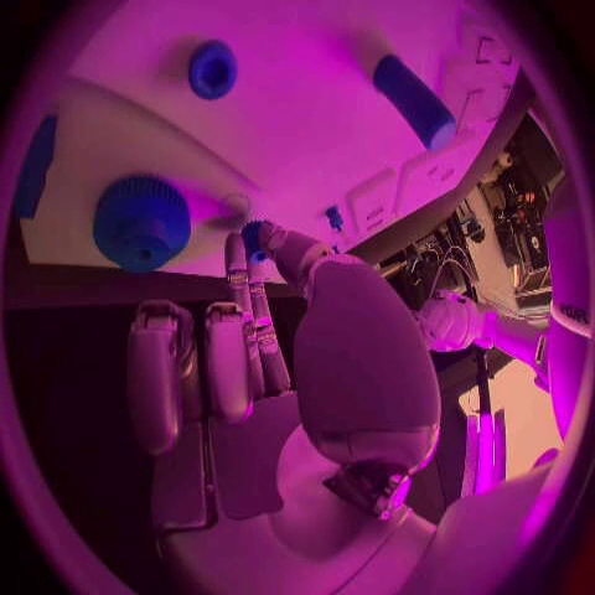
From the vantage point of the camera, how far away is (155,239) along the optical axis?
0.227 ft

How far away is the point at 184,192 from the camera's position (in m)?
0.079

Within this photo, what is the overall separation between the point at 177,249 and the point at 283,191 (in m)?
0.081

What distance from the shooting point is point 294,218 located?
0.512ft

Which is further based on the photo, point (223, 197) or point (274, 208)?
point (274, 208)

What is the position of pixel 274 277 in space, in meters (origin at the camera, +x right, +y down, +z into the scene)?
(-0.031, -0.027, 0.275)

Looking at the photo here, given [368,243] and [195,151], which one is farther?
[368,243]

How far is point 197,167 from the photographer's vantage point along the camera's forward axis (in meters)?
0.071

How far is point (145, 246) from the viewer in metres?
0.068

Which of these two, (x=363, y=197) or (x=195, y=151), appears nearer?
(x=195, y=151)

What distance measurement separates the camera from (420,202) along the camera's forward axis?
0.722 ft

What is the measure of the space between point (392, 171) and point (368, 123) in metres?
0.070

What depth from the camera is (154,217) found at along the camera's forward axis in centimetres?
6.4

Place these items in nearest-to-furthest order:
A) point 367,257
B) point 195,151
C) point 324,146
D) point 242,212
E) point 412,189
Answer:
point 195,151 < point 324,146 < point 242,212 < point 412,189 < point 367,257

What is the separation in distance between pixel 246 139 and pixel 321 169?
0.205 ft

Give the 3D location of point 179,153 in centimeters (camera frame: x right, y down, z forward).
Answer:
(-5.6, -5.6, 5.9)

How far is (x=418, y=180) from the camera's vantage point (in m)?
0.151

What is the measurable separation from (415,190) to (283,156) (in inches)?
7.84

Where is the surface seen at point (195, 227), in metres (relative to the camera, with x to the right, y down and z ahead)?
(-0.074, -0.042, 0.109)

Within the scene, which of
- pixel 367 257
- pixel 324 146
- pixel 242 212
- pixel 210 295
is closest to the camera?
pixel 324 146

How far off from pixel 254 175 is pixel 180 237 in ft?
0.180

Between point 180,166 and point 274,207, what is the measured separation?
0.257 feet

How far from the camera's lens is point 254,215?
12.9cm
